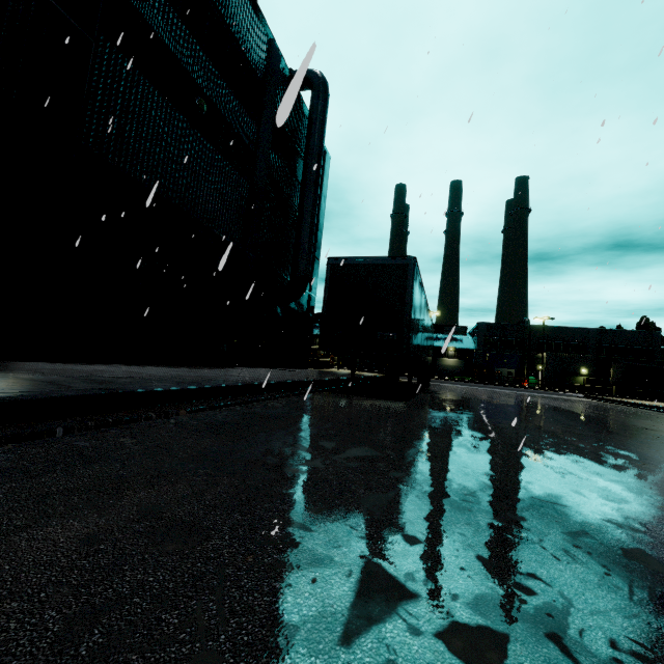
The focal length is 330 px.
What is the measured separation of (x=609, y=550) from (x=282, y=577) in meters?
1.78

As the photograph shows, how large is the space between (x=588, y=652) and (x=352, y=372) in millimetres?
11945

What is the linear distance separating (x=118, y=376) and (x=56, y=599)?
5.44m

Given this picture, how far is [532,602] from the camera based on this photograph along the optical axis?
1.31 metres

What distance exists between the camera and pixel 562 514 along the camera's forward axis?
2244mm

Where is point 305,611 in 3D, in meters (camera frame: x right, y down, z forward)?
(-0.09, 0.96, 1.15)

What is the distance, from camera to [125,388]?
13.5 ft

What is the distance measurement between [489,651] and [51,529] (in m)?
1.81

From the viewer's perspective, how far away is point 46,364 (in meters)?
6.55

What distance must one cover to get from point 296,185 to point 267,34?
254 inches

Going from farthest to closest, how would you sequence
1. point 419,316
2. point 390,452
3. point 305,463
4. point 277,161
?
point 277,161
point 419,316
point 390,452
point 305,463

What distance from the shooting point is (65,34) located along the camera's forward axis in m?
7.07

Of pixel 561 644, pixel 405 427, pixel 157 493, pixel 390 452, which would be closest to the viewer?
pixel 561 644

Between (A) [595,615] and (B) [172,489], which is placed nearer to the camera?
(A) [595,615]

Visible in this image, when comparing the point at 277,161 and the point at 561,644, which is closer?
the point at 561,644

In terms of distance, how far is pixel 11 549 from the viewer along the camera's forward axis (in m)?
1.32

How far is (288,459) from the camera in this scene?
2.86 metres

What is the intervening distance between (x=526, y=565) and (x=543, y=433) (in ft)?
16.8

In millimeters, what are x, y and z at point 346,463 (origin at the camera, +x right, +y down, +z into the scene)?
(123, 1149, 2906)

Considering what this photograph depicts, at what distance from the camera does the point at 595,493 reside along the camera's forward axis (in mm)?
2758

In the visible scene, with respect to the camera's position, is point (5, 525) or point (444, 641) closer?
point (444, 641)

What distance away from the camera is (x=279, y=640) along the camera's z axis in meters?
1.02

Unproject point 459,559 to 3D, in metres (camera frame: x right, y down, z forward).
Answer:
(0.60, 1.07, 1.56)
